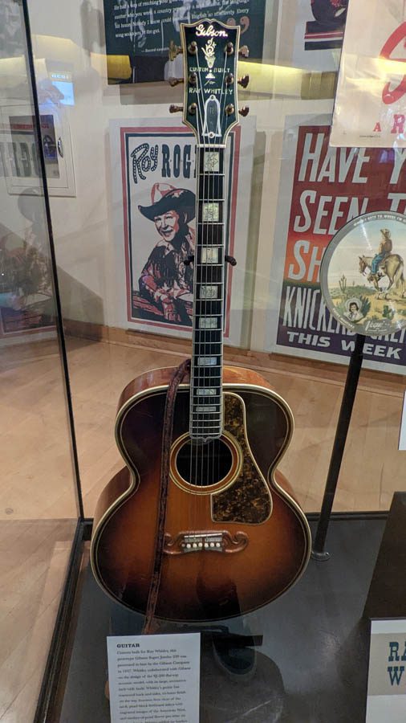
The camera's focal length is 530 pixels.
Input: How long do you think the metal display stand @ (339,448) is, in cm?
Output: 48.8 centimeters
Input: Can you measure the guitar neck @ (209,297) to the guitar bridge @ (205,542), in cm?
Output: 44.2 centimeters
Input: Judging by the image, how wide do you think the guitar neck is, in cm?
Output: 4.8 centimeters
